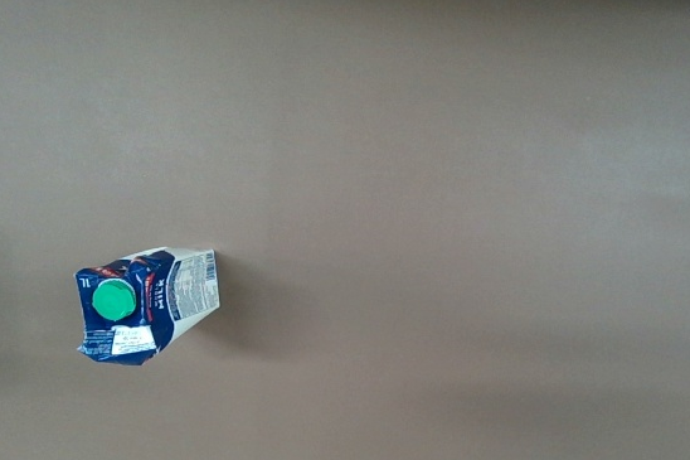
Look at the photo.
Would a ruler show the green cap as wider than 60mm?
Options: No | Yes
No

